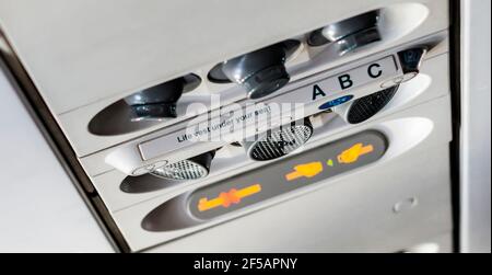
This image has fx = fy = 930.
What is the longest dimension of the round air vent at (257, 69)?
A. 29 millimetres
B. 17 millimetres
C. 90 millimetres
D. 51 millimetres
D.
how far away is the illuminated seatbelt symbol at (227, 197) from the camera in this shot
A. 260 millimetres
B. 563 millimetres
B.
How big is the rectangular indicator panel at (288, 174) along its longest side?
A. 127 millimetres
B. 65 millimetres
A.
The rectangular indicator panel at (288, 174) or the round air vent at (257, 69): which one is farther away from the camera?
A. the rectangular indicator panel
B. the round air vent
A.
What is the longest dimension of the illuminated seatbelt symbol at (227, 197)?
A. 77 millimetres
B. 40 millimetres
B.
